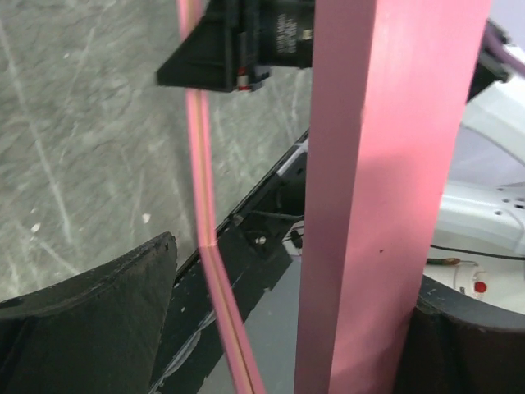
Operator: In this picture, how far from the camera is the pink bar located at (394,45)? No need to be exact. Answer in a sentence.
Robot: The range from the camera to the pink bar located at (394,45) is 6 cm.
